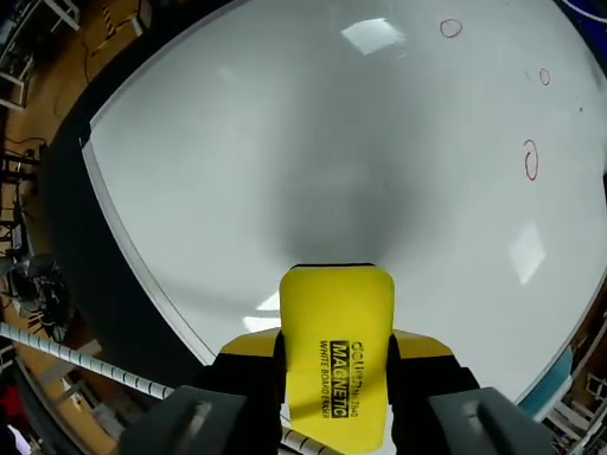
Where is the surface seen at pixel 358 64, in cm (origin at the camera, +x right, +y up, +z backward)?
(4.1, 13.3, -16.9)

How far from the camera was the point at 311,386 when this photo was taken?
0.304 feet

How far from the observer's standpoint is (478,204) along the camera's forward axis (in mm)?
169

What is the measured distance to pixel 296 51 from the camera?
0.558ft

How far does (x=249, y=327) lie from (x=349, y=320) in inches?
4.41

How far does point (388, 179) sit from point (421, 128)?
2.06 inches

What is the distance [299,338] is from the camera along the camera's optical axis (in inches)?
3.75

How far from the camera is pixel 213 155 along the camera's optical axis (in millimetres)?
175

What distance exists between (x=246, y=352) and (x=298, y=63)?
199 mm

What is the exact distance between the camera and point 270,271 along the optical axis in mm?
176

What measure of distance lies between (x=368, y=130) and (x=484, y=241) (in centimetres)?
13.4

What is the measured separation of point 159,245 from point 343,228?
147mm

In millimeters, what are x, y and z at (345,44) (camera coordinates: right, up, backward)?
(30, 155, -168)

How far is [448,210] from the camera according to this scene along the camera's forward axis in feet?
0.558

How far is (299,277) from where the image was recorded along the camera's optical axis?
98 mm

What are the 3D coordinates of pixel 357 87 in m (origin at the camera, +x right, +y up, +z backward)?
(0.039, 0.110, -0.169)

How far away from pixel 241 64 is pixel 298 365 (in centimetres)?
21.4

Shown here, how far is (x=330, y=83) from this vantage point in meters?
0.170
